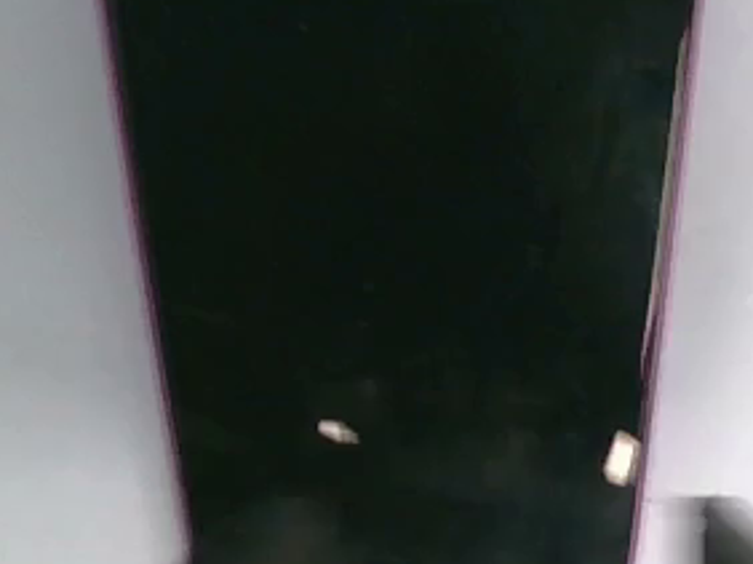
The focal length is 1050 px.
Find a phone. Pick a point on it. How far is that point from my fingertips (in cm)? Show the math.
Where the fingertips would meet: pixel (498, 523), depth ≈ 14.9 cm
Phone: pixel (404, 30), depth ≈ 12.4 cm
Ahead = object depth − fingertip depth = 12.4 − 14.9 = -2.5 cm
Right of the fingertips ≈ -1.1 cm
Down from the fingertips ≈ -6.2 cm
Distance = √(ahead² + right² + down²) = √((-2.5)² + (-1.1)² + (-6.2)²) = 6.8 cm
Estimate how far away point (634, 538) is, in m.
0.17
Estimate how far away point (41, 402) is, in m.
0.15
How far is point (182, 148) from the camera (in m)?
0.13
